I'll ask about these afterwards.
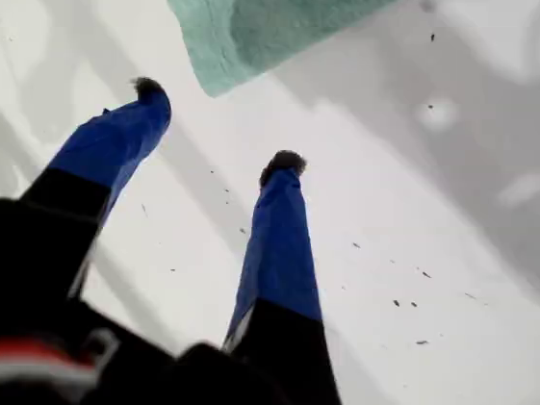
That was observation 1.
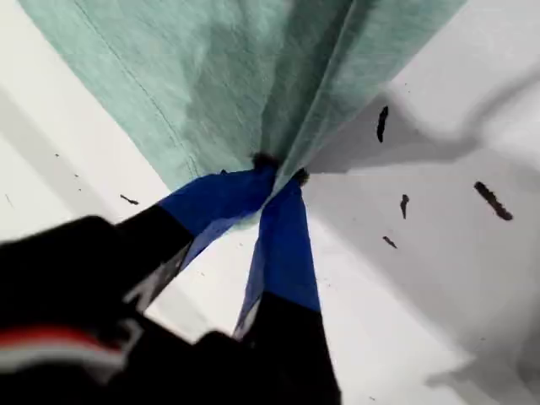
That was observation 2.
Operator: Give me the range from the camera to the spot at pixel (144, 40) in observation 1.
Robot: 24.3 cm
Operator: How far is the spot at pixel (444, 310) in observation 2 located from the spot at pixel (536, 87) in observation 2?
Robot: 8.9 cm
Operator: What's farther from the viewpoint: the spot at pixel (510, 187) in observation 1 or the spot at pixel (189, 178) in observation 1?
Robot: the spot at pixel (189, 178) in observation 1
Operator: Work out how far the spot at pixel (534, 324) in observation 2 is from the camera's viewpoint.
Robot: 14.3 cm
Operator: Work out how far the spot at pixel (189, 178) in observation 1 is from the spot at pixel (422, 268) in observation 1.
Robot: 14.1 cm
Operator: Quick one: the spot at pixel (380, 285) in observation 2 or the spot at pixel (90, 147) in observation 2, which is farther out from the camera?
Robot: the spot at pixel (90, 147) in observation 2
